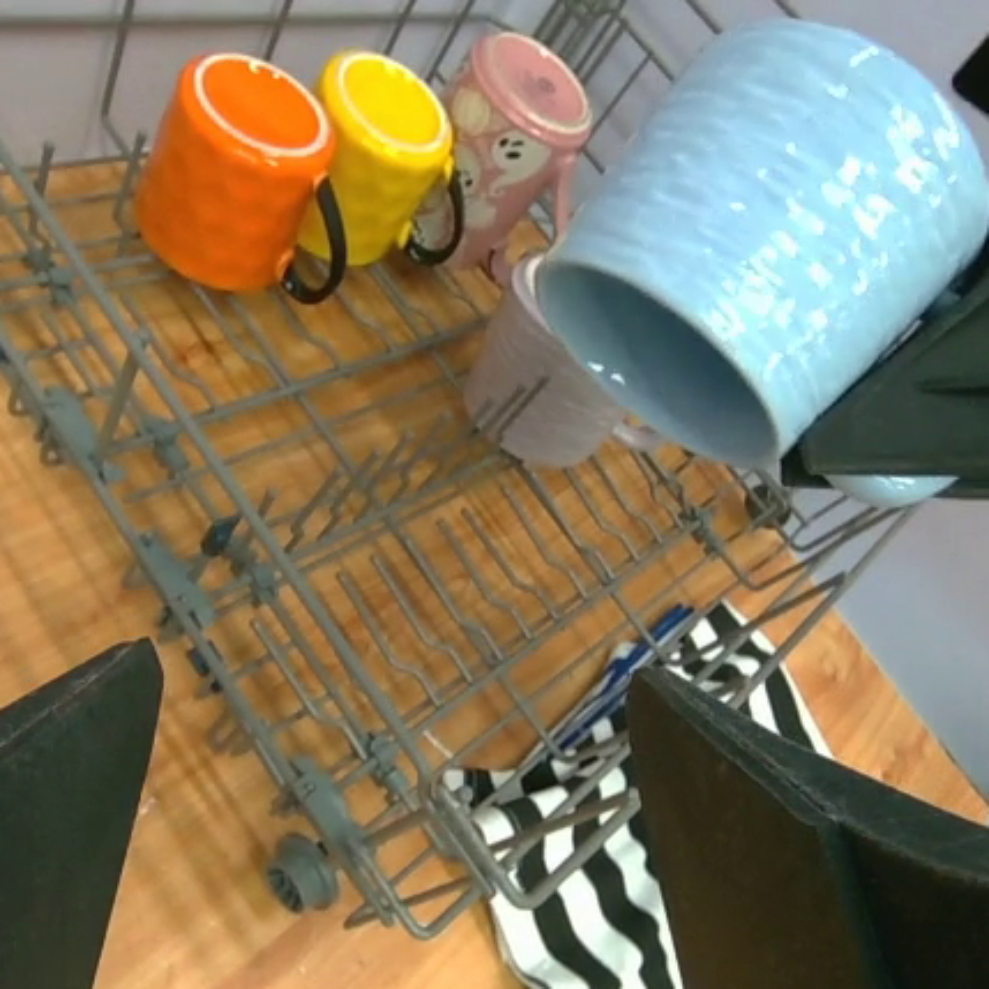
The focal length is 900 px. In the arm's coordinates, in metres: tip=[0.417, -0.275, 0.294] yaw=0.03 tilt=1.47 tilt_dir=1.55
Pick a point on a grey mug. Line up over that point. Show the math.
Grey mug: pixel (531, 381)
Going straight down, the gripper lands at: (97, 947)
Offset right in the picture ≈ 0.158 m
Offset up in the picture ≈ 0.287 m
Picture right, in the arm's axes = (cos(yaw), sin(yaw)) = (cos(0.03), sin(0.03)) = (1.000, 0.030)
Picture up, in the arm's axes = (-sin(yaw), cos(yaw)) = (-0.030, 1.000)
Move = offset right × picture right + offset up × picture up = 0.158 × (1.000, 0.030) + 0.287 × (-0.030, 1.000) = (0.149, 0.292) m
Target = tip + move = (0.417, -0.275) + (0.149, 0.292) = (0.566, 0.017) m
Length of the move = √(0.149² + 0.292²) = 0.328 m
Lined up to begin with (within 0.02 m)? 0.328 ≥ 0.02, so no
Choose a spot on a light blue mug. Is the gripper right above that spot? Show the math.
Light blue mug: pixel (773, 231)
Going straight down, the gripper lands at: (97, 947)
Offset right in the picture ≈ 0.085 m
Offset up in the picture ≈ 0.124 m
Picture right, in the arm's axes = (cos(yaw), sin(yaw)) = (cos(0.03), sin(0.03)) = (1.000, 0.030)
Picture up, in the arm's axes = (-sin(yaw), cos(yaw)) = (-0.030, 1.000)
Move = offset right × picture right + offset up × picture up = 0.085 × (1.000, 0.030) + 0.124 × (-0.030, 1.000) = (0.081, 0.127) m
Target = tip + move = (0.417, -0.275) + (0.081, 0.127) = (0.498, -0.148) m
Length of the move = √(0.081² + 0.127²) = 0.151 m
Lined up (within 0.02 m)? 0.151 ≥ 0.02, so no
